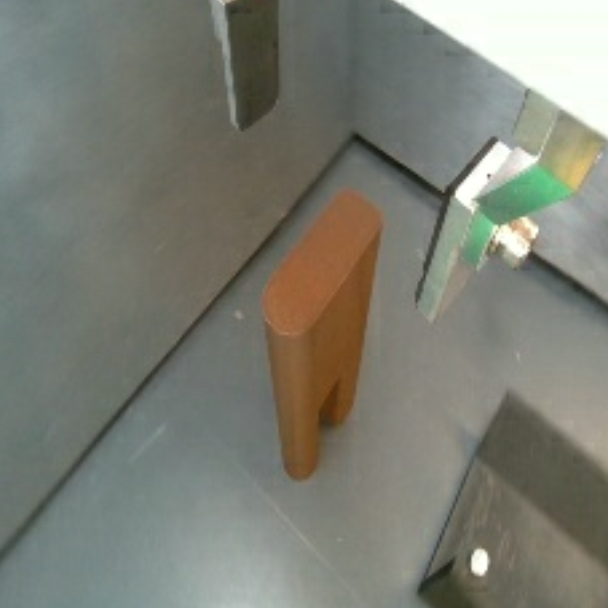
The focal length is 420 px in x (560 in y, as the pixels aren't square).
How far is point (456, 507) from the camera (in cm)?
26.7
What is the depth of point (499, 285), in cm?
35.0
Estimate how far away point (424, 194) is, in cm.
39.6
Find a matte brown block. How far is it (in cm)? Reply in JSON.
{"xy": [317, 301], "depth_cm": 16.5}
